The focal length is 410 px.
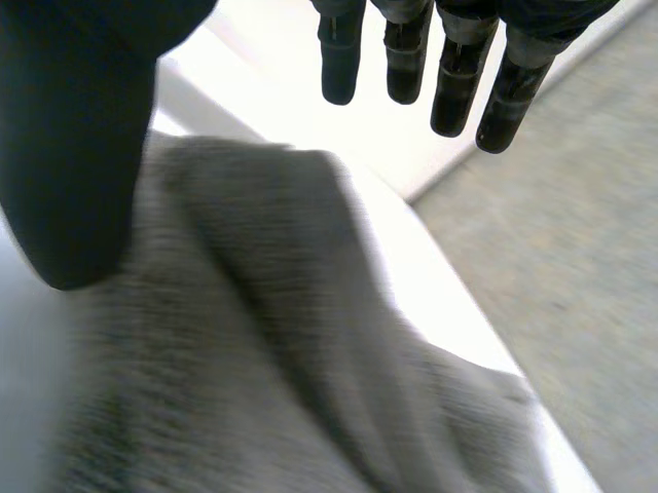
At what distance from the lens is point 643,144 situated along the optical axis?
0.612 m

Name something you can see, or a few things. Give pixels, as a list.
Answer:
- towel (258, 359)

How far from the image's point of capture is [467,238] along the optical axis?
2.468 feet

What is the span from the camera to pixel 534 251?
65.8cm

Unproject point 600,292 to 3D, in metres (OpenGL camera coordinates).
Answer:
(0.391, -0.070, -0.569)

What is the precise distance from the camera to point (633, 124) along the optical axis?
632 millimetres

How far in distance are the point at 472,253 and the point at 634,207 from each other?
0.247 meters

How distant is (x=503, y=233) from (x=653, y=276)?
0.222 metres

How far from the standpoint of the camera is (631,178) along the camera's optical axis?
60.2 centimetres

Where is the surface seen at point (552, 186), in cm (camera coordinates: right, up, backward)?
(38.5, 9.6, -68.2)

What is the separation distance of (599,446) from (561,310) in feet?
0.591

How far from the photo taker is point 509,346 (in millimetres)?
620

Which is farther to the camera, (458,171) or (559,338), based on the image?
(458,171)

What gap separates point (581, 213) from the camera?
0.632 meters

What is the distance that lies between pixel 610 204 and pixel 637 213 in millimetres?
38

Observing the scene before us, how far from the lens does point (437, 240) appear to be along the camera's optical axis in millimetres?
791

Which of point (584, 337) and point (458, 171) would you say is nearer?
point (584, 337)
